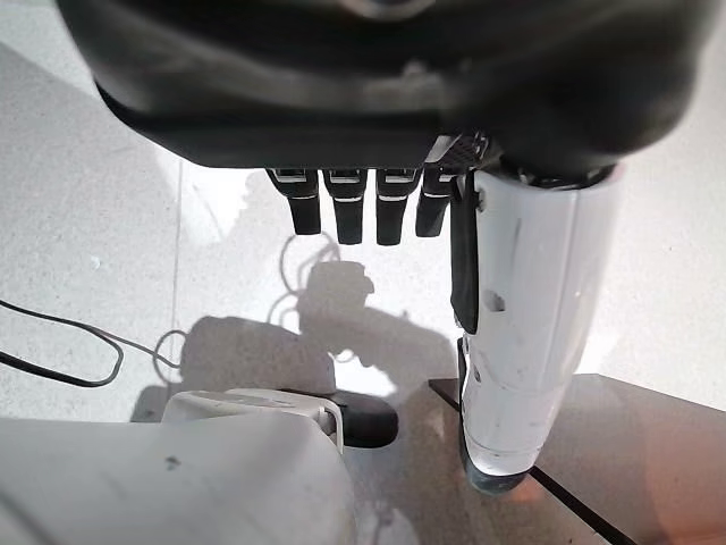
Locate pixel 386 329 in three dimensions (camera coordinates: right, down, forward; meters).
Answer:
(0.018, 0.091, 0.540)

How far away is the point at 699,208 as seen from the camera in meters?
0.661

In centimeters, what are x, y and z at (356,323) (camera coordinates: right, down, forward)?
(-2.5, 8.0, 53.7)

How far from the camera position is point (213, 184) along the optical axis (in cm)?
56.0

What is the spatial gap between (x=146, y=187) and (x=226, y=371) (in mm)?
298

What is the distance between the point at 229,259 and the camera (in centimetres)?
53.6

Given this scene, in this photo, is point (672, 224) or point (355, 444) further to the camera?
point (672, 224)

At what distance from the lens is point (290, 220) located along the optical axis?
0.562 meters

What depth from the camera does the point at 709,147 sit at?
0.697 meters

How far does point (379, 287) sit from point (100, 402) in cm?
39.5

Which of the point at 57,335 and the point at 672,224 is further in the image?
the point at 672,224

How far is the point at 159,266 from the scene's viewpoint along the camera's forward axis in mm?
520

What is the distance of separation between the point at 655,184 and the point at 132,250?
869 mm

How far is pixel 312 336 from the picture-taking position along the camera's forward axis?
1.718ft

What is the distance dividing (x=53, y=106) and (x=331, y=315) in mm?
534

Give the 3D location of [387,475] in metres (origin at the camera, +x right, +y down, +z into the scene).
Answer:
(0.018, 0.276, 0.492)

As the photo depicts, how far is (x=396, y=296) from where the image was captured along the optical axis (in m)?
0.554

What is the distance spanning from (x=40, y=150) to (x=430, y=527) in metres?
0.768

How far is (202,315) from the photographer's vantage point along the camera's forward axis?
512 mm

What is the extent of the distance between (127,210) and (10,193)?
162 mm

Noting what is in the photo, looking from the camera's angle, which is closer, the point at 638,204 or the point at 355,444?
the point at 355,444
